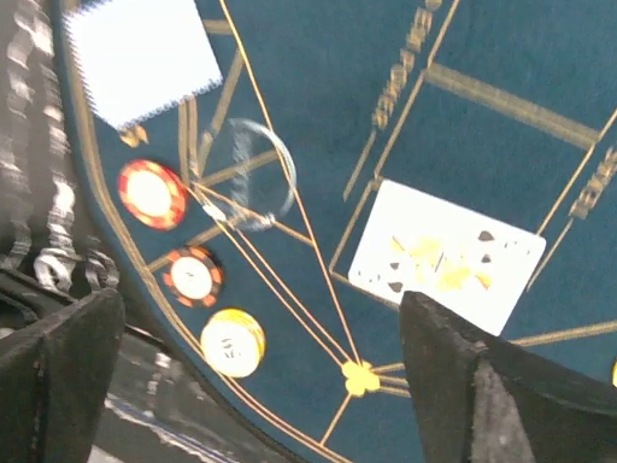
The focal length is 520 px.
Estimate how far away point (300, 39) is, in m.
0.277
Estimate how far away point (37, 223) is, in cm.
39.2
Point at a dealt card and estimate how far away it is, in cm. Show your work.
Position in the image: (439, 251)
Opposite edges: (364, 231), (524, 289)
Size in the image = sqrt((524 - 364)**2 + (289 - 231)**2) = 170 px
Physical size ~ 8.9 cm
Distance from the camera = focal length * physical size / size in the image = 520 * 8.9 / 170 = 27.2 cm
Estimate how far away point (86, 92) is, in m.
0.338
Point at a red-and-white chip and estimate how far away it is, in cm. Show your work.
Position in the image: (151, 188)
Opposite edges: (119, 178), (184, 210)
Size in the image = sqrt((184 - 119)**2 + (210 - 178)**2) = 72 px
Physical size ~ 4.8 cm
Distance from the camera = focal length * physical size / size in the image = 520 * 4.8 / 72 = 34.7 cm
